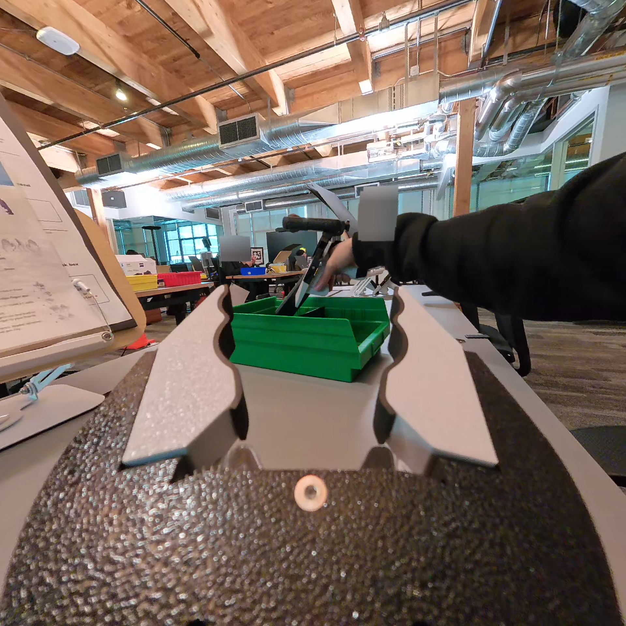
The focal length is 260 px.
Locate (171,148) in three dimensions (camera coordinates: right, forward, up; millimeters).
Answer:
(-2240, 4163, 2607)

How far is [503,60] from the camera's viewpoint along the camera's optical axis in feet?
9.144

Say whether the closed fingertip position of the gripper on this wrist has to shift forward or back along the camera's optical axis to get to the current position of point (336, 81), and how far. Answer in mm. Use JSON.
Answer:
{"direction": "forward", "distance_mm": 3557}

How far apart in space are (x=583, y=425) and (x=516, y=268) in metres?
1.700

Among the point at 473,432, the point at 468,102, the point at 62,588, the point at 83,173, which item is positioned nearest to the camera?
the point at 62,588

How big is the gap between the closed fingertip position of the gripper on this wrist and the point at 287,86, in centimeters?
498.3

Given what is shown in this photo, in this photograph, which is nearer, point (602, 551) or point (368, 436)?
point (602, 551)

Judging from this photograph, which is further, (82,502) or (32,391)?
(32,391)

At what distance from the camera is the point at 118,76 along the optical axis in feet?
9.718

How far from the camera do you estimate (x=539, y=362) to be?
7.199 ft

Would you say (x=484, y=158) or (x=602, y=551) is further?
(x=484, y=158)

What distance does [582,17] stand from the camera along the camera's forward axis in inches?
96.39

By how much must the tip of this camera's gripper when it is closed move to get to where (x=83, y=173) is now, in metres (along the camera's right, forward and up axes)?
(-4.250, 4.707, 2.559)

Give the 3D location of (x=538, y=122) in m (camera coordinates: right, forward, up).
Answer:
(3.366, 3.921, 2.845)

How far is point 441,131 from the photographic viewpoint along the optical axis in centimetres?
395.1

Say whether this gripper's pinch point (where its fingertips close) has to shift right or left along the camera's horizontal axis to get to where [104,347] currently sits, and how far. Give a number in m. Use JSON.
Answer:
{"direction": "left", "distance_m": 0.275}

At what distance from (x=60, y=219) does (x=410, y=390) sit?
0.517 metres

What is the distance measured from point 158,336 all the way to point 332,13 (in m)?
4.321

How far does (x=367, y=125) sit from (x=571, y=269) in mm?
3919

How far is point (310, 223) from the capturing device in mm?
508

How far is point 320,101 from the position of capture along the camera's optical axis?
3.849 meters

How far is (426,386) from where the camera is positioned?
0.077m

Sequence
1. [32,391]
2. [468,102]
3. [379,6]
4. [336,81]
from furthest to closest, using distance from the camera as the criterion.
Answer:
[336,81] → [468,102] → [379,6] → [32,391]

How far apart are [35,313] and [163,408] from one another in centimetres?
36.6

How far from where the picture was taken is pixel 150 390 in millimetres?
75

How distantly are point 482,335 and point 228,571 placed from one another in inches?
25.93

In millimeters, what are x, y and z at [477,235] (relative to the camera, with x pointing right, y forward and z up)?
(231, 369, 109)
